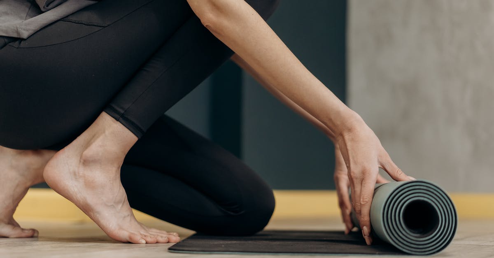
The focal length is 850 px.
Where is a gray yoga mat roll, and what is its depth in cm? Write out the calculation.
Position in the image: (413, 216)
Opposite edges: (353, 212), (455, 228)
Size in the image = sqrt((455 - 353)^2 + (228 - 212)^2) = 103 px
Physical size: about 16.0 cm
Distance = focal length * physical size / size in the image = 850 * 16.0 / 103 = 132.0 cm
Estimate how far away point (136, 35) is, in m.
1.50
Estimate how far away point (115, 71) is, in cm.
150.3
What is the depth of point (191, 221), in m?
1.73
